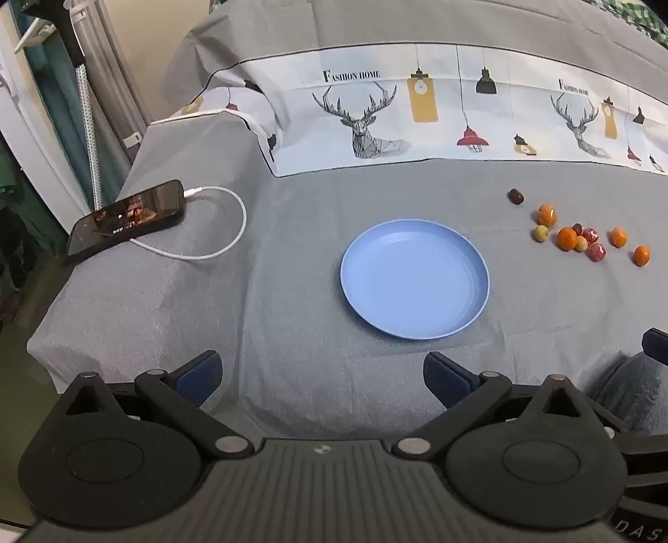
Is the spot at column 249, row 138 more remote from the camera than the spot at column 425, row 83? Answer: No.
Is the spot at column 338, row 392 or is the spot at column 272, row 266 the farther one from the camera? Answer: The spot at column 272, row 266.
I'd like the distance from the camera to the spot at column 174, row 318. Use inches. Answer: 10.5 in.
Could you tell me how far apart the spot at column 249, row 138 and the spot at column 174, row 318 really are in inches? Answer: 14.2 in.
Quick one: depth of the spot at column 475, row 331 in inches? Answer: 13.7 in.
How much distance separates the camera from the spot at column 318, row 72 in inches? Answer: 22.4 in.
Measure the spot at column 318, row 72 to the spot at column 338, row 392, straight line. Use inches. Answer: 24.5 in.
